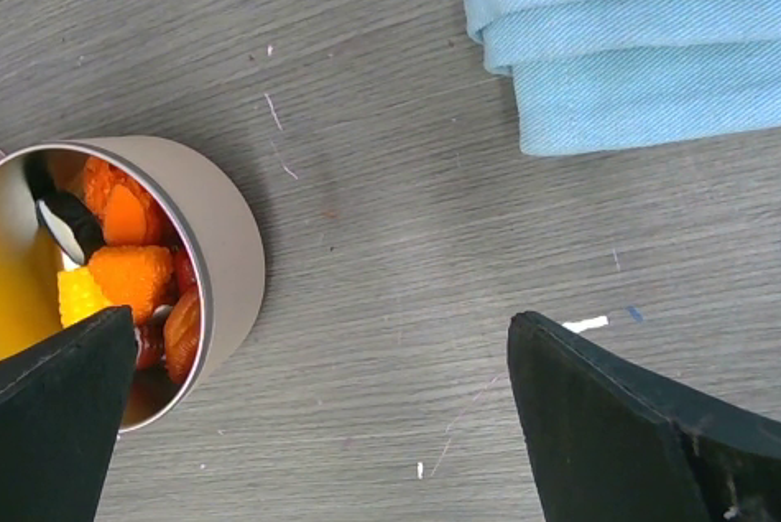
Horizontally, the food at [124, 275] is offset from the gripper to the left.
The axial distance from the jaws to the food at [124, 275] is 3.0 in.
